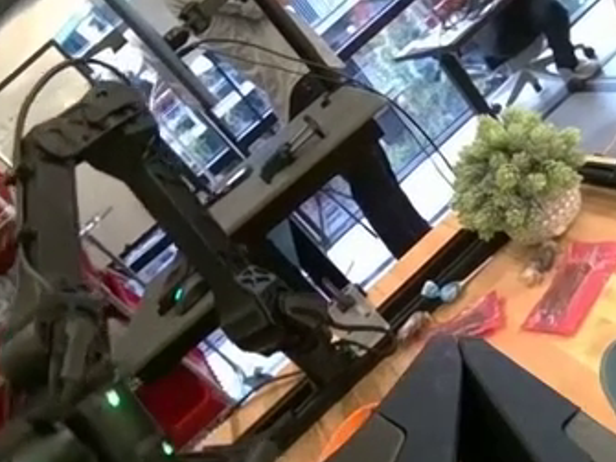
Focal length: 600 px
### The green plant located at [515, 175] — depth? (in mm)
Approx. 563 mm

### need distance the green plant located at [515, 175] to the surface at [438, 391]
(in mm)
Approx. 525 mm

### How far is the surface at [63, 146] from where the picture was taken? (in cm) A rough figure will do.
Approx. 58 cm

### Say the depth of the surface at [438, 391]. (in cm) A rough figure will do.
Approx. 8 cm

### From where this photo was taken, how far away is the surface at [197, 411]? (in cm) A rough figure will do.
Approx. 230 cm

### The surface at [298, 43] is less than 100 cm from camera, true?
No

